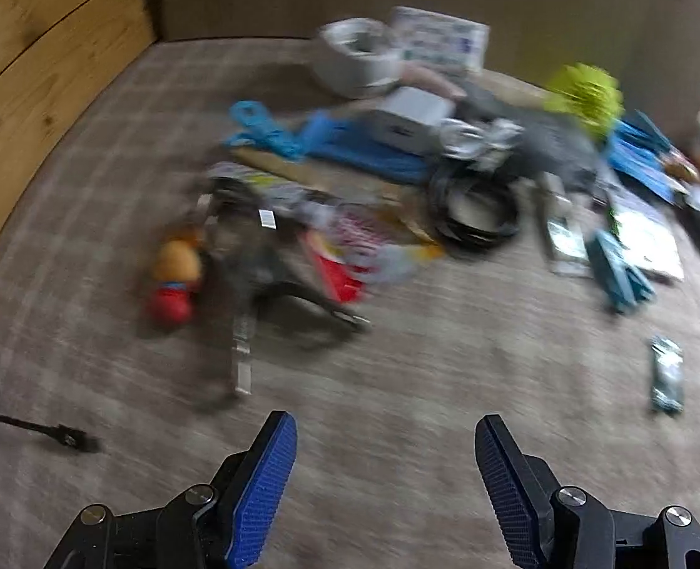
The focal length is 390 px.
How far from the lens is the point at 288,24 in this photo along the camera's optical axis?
1.042 feet

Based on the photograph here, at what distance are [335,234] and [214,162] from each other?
10.5cm

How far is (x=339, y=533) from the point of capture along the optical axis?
14.1cm

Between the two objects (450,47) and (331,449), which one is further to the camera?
(450,47)

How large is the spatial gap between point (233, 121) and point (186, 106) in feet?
0.18

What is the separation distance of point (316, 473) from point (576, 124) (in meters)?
0.31

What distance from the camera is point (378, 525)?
143 millimetres

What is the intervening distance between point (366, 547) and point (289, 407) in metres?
0.07

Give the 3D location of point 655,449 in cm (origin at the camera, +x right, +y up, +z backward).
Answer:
(17.3, -9.2, -15.3)

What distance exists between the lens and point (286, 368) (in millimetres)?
176

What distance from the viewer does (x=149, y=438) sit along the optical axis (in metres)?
0.16

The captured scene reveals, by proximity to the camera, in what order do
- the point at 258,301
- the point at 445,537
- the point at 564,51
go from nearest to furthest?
the point at 445,537, the point at 258,301, the point at 564,51

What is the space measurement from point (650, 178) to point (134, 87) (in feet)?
1.53

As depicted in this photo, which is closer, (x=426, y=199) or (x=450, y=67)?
(x=426, y=199)

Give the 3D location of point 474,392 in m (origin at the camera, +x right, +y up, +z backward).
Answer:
(0.059, -0.051, -0.173)

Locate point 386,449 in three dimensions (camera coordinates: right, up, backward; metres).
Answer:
(0.015, -0.073, -0.160)

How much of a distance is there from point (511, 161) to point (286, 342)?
18.8 centimetres

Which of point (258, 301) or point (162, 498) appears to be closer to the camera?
point (162, 498)

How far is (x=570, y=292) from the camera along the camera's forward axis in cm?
20.1

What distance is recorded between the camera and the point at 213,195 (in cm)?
20.6

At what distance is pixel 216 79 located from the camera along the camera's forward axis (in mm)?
290

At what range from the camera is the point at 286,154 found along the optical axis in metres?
0.23

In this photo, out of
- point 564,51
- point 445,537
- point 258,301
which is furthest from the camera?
point 564,51
